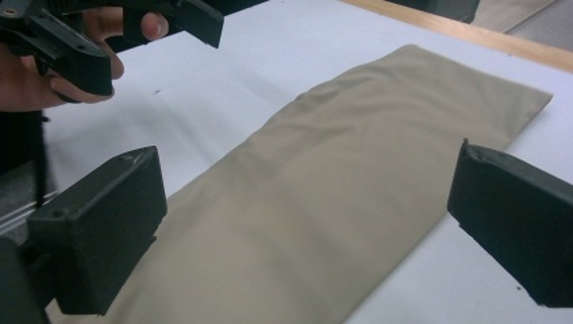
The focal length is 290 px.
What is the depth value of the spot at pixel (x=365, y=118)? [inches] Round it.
12 inches
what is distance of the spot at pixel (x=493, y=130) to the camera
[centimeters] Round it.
27 centimeters
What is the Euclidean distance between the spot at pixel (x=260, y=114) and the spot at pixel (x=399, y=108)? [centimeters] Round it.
15 centimeters
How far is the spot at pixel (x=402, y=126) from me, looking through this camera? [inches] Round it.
11 inches
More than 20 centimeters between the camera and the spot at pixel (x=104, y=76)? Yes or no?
No
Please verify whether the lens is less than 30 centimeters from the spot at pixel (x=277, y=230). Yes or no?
Yes
